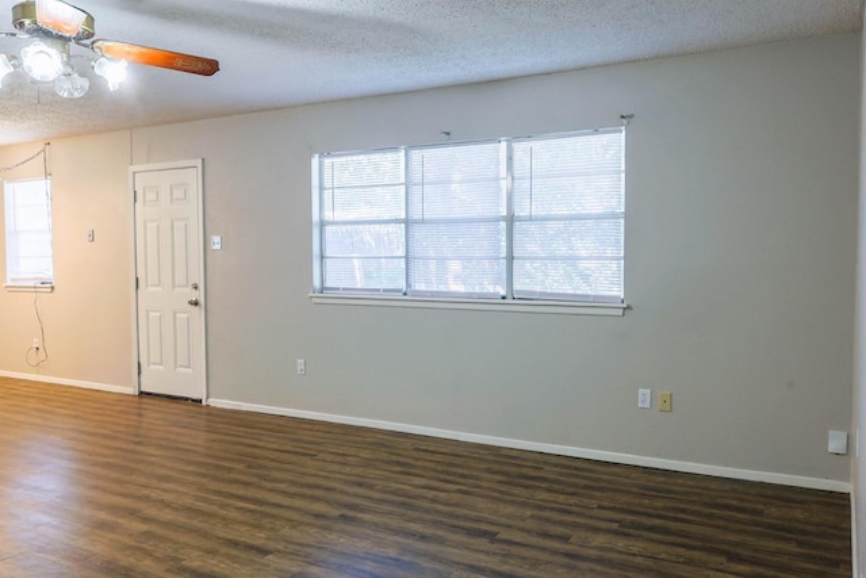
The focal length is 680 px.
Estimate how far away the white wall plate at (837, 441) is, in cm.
347.3
